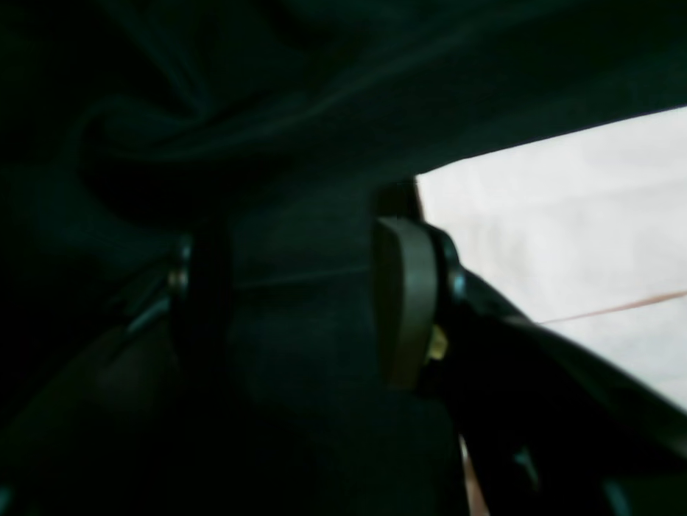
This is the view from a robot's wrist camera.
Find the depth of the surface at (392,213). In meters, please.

approximately 0.201 m

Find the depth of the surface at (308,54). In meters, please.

approximately 0.207 m

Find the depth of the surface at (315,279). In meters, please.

approximately 0.214 m

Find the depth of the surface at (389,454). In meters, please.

approximately 0.210 m

